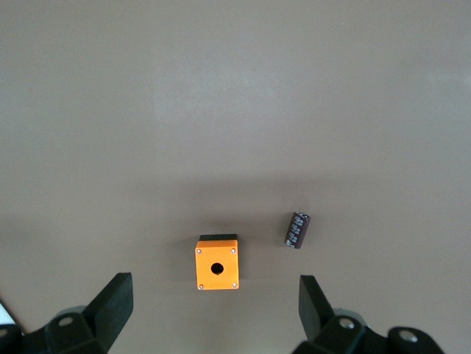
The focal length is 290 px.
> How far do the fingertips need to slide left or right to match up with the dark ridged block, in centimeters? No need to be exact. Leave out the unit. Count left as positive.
-12
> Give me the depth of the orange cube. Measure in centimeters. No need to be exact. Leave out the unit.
49
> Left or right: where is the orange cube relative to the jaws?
left
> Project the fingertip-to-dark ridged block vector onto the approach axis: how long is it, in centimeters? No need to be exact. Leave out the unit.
34
